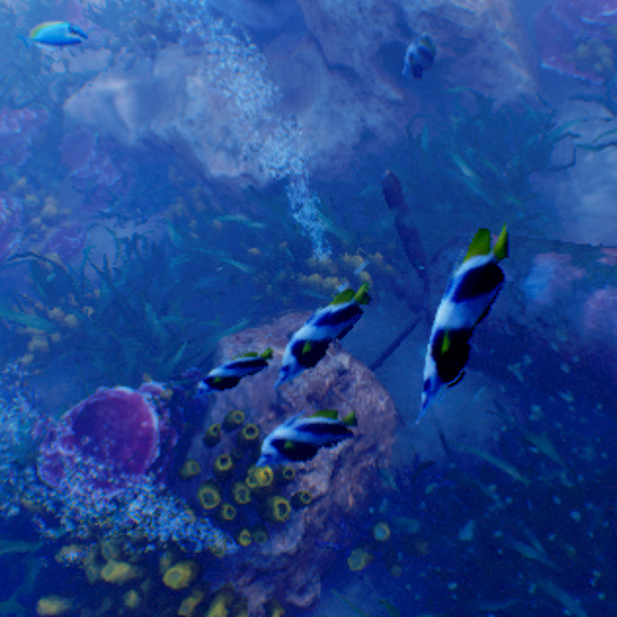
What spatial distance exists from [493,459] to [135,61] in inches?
365

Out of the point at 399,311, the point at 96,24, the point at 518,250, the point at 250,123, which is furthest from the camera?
the point at 96,24

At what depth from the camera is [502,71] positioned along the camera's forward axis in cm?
774

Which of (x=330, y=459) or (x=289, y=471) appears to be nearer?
(x=289, y=471)

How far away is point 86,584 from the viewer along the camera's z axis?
5.52m

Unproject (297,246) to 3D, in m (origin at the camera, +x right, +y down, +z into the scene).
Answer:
(-0.12, -0.78, 7.73)

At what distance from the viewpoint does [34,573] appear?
547cm

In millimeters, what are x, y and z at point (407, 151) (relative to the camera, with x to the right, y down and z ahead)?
(1352, -2151, 8327)

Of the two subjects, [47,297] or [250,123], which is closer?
[47,297]

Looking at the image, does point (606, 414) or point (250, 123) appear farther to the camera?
point (250, 123)

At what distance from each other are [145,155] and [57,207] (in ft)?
5.42

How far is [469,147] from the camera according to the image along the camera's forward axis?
760 cm

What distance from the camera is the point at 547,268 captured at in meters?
5.46

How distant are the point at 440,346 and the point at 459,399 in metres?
4.69

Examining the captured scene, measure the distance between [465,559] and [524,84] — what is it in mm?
5688

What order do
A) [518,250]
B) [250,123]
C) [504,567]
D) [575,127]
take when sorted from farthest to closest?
1. [250,123]
2. [575,127]
3. [518,250]
4. [504,567]

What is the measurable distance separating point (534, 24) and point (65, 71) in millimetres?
7857

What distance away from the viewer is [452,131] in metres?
7.66

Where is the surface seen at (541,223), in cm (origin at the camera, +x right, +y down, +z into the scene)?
(270, -99, 704)

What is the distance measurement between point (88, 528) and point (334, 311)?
140 inches

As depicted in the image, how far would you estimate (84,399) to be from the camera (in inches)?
230

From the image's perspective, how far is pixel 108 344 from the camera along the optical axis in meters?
7.69

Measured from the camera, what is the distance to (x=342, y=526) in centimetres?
555
